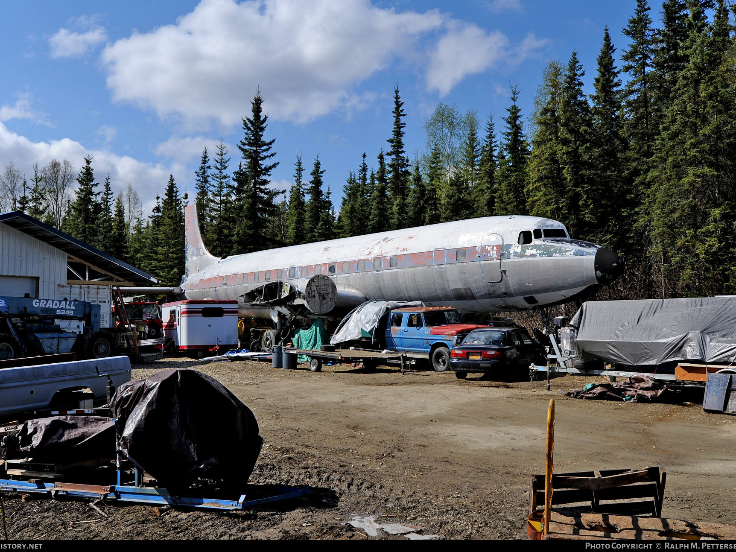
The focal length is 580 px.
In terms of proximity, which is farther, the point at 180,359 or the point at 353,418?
the point at 180,359

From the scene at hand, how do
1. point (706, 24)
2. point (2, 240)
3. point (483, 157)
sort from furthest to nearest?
point (483, 157) > point (706, 24) > point (2, 240)

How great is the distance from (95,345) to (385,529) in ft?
52.7

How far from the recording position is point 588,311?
15149mm

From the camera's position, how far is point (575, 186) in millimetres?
35686

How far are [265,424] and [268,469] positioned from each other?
124 inches

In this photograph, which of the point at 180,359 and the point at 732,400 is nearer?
the point at 732,400

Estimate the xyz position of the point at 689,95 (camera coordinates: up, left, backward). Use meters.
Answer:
(9.07, -16.20, -29.41)

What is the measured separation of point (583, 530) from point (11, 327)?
16793 millimetres

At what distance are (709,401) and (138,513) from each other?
10.9 m

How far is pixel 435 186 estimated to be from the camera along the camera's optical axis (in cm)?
6558

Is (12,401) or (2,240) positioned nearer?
(12,401)

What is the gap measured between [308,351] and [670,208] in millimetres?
20958

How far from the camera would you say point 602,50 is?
4649 centimetres

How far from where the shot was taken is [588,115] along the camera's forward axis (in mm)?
40963

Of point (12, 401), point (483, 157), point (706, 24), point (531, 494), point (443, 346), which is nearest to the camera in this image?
point (531, 494)

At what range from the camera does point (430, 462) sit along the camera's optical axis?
781 centimetres

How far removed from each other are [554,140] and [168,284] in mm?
42470

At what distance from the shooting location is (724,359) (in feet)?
41.1

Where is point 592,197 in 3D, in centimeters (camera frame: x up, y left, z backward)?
(479, -1361, -3538)

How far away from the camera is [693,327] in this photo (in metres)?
13.1

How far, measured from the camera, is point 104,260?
82.4 feet

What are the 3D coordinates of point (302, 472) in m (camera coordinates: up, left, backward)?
(-2.49, 0.82, -7.34)
